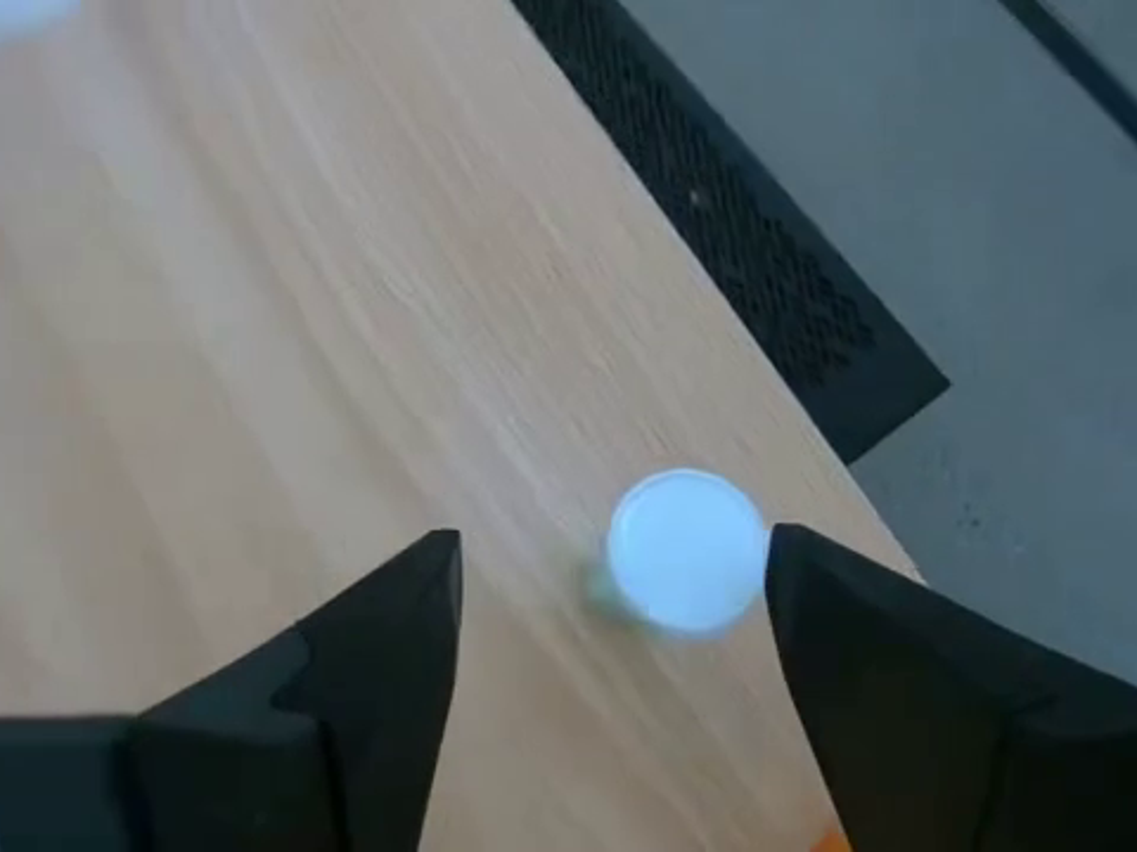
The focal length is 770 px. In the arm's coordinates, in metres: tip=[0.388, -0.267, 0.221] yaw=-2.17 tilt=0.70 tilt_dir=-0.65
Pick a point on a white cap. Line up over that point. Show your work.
White cap: at (685, 564)
Going straight down, the gripper lands at: (607, 576)
Offset right in the picture ≈ 0.012 m
Offset up in the picture ≈ 0.001 m
Picture right, in the arm's axes = (cos(yaw), sin(yaw)) = (cos(-2.17), sin(-2.17)) = (-0.564, -0.826)
Picture up, in the arm's axes = (-sin(yaw), cos(yaw)) = (0.826, -0.564)
Move = offset right × picture right + offset up × picture up = 0.012 × (-0.564, -0.826) + 0.001 × (0.826, -0.564) = (-0.006, -0.010) m
Target = tip + move = (0.388, -0.267) + (-0.006, -0.010) = (0.382, -0.277) m
Length of the move = √((-0.006)² + (-0.010)²) = 0.012 m
Already lined up (within 0.02 m)? 0.012 < 0.02, so yes
